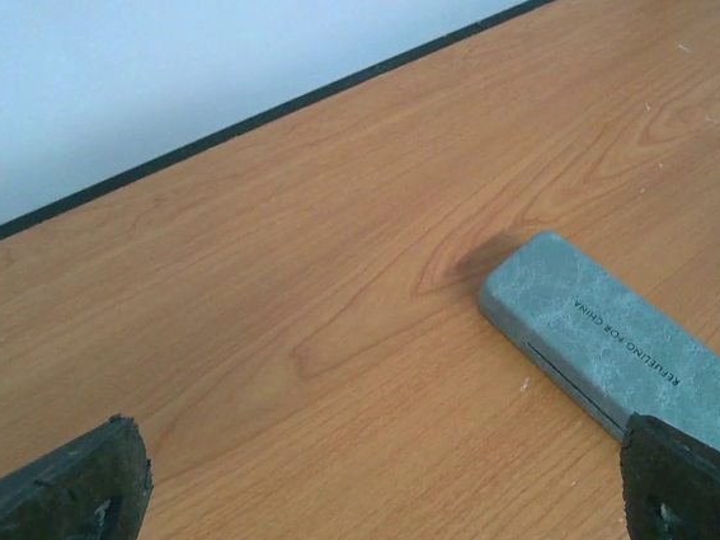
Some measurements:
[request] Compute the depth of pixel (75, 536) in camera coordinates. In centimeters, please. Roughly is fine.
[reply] 8 cm
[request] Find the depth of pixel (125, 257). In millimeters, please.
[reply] 341 mm
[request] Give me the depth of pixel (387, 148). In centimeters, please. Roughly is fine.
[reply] 40 cm
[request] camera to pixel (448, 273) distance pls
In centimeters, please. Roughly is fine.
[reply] 33 cm
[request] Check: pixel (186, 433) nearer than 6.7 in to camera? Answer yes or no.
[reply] No
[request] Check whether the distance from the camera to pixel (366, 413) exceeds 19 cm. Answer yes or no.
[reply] Yes
